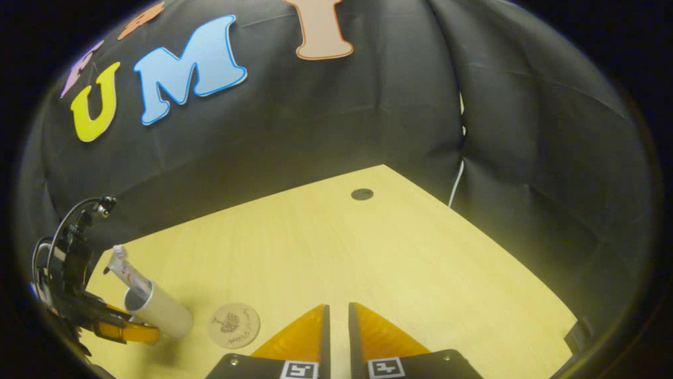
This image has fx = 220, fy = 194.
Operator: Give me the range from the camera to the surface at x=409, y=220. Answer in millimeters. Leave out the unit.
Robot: 421
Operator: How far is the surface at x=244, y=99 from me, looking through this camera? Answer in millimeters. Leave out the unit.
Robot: 483
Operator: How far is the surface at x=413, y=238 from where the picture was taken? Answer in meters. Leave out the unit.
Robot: 0.367
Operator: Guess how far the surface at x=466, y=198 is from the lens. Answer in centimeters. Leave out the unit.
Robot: 64.4
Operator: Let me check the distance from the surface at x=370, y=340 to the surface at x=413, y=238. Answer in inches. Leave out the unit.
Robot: 12.3
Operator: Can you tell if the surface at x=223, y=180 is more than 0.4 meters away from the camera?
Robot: Yes.
